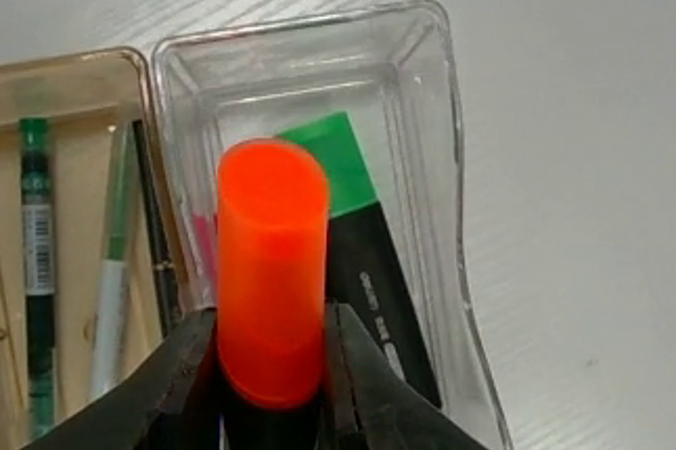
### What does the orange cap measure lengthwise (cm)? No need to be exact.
Roughly 4 cm.

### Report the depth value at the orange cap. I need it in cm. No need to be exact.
Roughly 12 cm.

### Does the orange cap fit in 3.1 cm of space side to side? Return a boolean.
True

